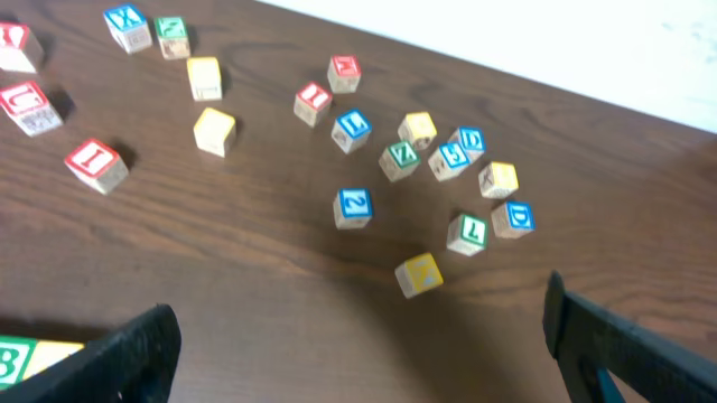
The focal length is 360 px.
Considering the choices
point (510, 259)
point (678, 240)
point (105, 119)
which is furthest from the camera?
point (678, 240)

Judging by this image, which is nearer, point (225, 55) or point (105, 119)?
point (105, 119)

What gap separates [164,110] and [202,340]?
0.237m

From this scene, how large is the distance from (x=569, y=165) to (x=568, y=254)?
0.452 feet

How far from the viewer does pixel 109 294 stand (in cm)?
29.7

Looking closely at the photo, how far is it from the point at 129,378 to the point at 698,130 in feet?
2.790

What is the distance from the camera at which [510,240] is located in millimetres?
421

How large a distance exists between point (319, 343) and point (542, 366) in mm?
230

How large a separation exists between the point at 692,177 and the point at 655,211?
126 millimetres

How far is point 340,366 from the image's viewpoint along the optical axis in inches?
12.54

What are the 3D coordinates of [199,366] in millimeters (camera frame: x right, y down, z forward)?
(-125, 135, 292)

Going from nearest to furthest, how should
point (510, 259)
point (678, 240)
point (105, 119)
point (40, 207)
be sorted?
1. point (40, 207)
2. point (105, 119)
3. point (510, 259)
4. point (678, 240)

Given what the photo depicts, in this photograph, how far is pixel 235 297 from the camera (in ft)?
1.052

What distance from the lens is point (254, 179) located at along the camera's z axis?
1.220ft

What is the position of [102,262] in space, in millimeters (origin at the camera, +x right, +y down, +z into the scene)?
(-214, 53, 305)

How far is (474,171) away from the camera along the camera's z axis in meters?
0.450

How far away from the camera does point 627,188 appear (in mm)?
510

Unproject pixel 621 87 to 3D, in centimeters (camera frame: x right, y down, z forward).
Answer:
(41.2, -17.4, 55.8)

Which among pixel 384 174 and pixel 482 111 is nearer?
pixel 384 174

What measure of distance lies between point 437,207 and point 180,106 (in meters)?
0.301

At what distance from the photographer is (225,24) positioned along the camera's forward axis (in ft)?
1.474

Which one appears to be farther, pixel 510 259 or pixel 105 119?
pixel 510 259

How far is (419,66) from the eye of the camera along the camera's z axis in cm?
50.5
